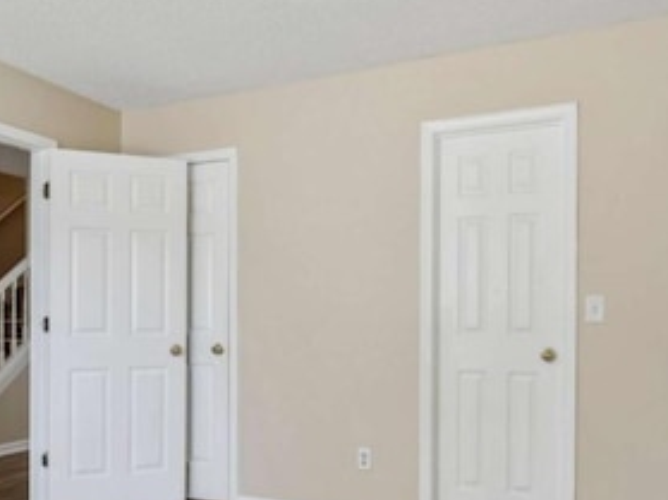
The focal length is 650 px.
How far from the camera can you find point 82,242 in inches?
140

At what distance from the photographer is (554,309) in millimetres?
3198

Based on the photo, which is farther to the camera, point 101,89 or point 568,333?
point 101,89

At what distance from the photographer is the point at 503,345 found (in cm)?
328

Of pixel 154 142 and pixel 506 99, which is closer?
pixel 506 99

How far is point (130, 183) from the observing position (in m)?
3.74

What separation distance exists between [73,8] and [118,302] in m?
1.53

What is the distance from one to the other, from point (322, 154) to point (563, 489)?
2117 millimetres

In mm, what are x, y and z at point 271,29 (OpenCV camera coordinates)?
(-301, -980, 3134)

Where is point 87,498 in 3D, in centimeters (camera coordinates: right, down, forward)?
(-138, 139, 337)

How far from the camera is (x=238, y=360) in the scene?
12.3 ft

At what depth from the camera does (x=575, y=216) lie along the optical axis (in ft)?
10.3

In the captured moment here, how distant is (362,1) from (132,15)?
0.99 m

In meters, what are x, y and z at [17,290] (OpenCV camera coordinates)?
(-2.96, 0.39, 5.86)

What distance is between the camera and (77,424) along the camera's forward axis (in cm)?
341

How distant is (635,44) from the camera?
10.4 feet

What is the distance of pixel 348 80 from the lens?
3696mm

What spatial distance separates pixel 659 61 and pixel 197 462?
3.16 m

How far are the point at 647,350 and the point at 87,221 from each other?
114 inches

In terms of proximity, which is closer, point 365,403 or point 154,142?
point 365,403

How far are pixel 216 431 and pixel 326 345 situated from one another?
899mm
